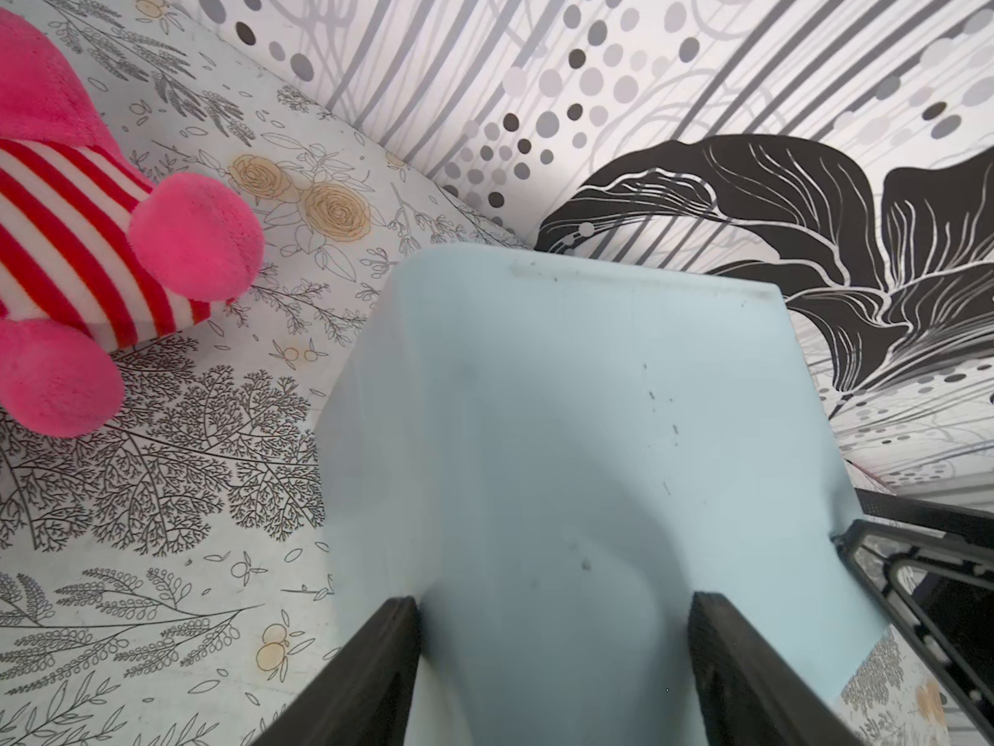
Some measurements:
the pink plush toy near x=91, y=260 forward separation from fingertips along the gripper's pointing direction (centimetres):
7.7
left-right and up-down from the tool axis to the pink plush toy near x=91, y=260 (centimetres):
left 15.1, then up 5.7
